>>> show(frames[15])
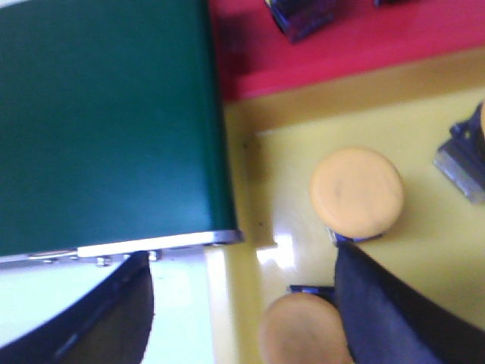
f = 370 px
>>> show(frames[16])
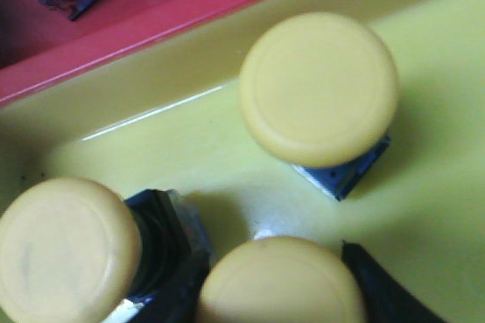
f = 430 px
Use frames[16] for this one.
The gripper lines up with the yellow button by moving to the left.
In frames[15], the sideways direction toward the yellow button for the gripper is right.
